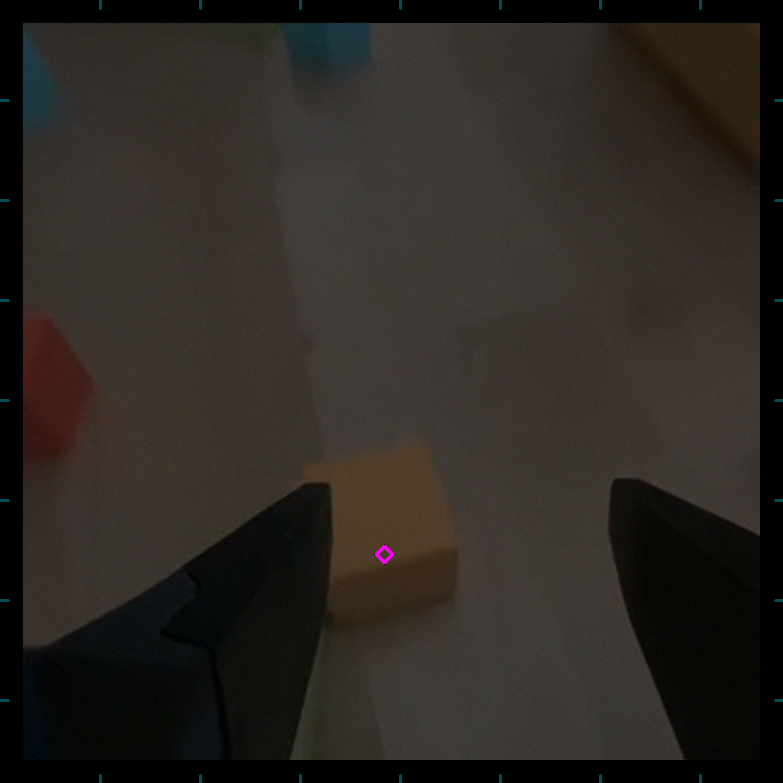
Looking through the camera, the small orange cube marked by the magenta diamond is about 14.1 cm away.
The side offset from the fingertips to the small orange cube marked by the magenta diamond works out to 1.4 cm left.
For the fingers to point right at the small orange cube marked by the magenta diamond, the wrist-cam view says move down.
